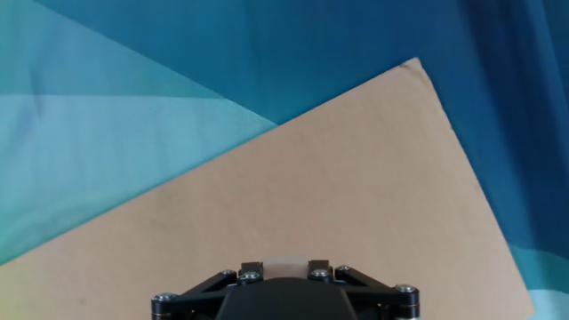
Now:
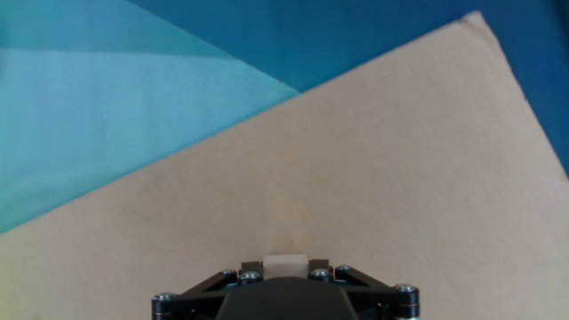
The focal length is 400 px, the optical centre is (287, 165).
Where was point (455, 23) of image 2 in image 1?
[398, 67]
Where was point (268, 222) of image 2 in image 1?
[254, 226]
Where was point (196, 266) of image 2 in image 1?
[201, 260]
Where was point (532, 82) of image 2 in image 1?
[458, 113]
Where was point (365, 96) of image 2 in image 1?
[328, 127]
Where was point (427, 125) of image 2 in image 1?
[375, 149]
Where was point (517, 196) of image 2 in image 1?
[443, 202]
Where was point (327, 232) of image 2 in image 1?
[300, 232]
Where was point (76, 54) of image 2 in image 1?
[97, 98]
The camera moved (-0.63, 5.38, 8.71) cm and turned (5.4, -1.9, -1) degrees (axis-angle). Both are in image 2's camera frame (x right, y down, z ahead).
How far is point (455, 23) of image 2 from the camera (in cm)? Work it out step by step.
Match in image 1: (398, 67)
Lens distortion: small
Corrected for the turn = (398, 67) rotated by (-5.4, 1.9, 1) degrees = (412, 107)
Parallax in y = 107 − 23 = 84 px
Pixels from centre = 107 − 165 = -58 px
Depth = (focal length × move down − pixels from centre × move ahead) / parallax = (400 × 5.38 − (-58) × 8.71) / 84 = (2152 − (-505.18)) / 84 = 2657.18 / 84 = 31.6 cm
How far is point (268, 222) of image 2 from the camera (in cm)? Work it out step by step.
Match in image 1: (254, 226)
Lens distortion: small
Corrected for the turn = (254, 226) rotated by (-5.4, 1.9, 1) degrees = (265, 265)
Parallax in y = 265 − 222 = 43 px
Pixels from centre = 265 − 165 = 100 px
Depth = (focal length × move down − pixels from centre × move ahead) / parallax = (400 × 5.38 − 100 × 8.71) / 43 = (2152 − 871) / 43 = 1281 / 43 = 29.8 cm
